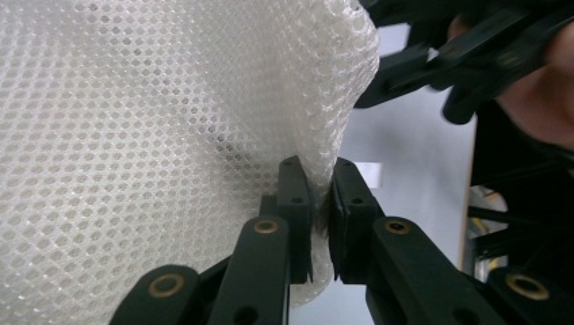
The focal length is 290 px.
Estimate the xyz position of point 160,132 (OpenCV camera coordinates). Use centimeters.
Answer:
(-6.6, -1.6, 15.2)

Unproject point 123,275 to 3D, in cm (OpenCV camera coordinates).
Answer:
(-6.2, 4.2, 11.0)

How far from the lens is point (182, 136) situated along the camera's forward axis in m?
0.158

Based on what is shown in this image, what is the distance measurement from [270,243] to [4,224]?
91 millimetres

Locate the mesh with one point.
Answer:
[149,136]

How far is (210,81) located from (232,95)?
0.051 feet

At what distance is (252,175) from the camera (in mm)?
158

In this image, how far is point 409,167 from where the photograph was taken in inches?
10.86

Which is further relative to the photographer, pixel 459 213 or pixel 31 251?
pixel 459 213

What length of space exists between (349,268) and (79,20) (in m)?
0.152

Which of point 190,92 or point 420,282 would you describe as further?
point 190,92

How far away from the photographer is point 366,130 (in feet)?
0.884

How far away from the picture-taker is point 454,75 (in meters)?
0.145

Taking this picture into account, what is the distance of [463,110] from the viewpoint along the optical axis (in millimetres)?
222

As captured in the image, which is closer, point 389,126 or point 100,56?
point 100,56

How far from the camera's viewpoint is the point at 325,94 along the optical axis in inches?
3.53

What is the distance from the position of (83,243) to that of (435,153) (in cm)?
31.1

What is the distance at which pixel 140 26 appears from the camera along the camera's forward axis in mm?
148
